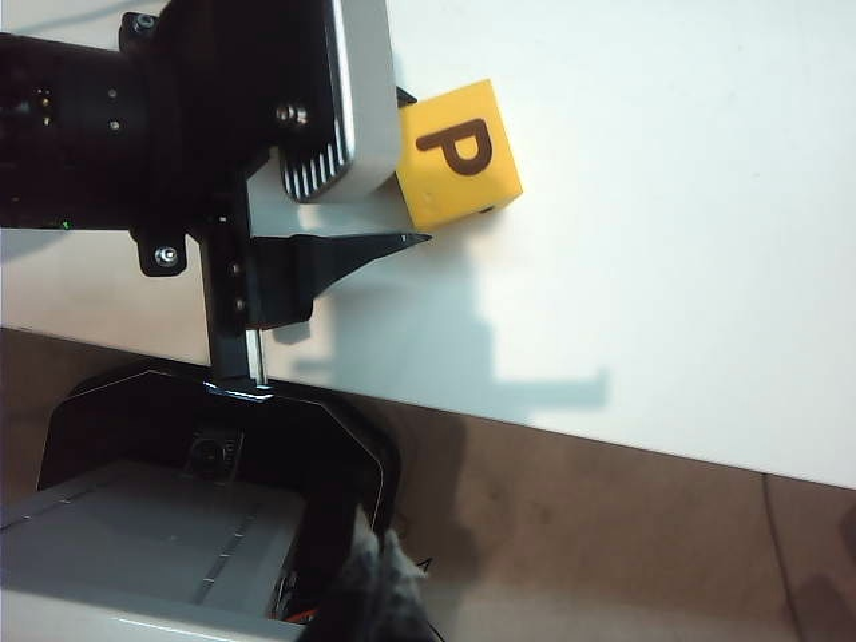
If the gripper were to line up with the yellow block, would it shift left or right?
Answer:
right
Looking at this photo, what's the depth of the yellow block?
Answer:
0.264 metres
